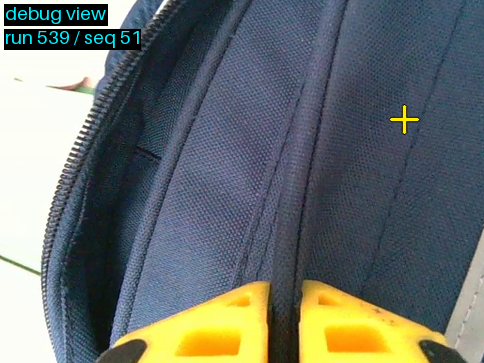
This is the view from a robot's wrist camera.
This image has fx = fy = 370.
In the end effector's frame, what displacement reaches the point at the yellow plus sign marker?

Move 1.3 inches to the right, 1.5 inches up and 1.0 inches forward.

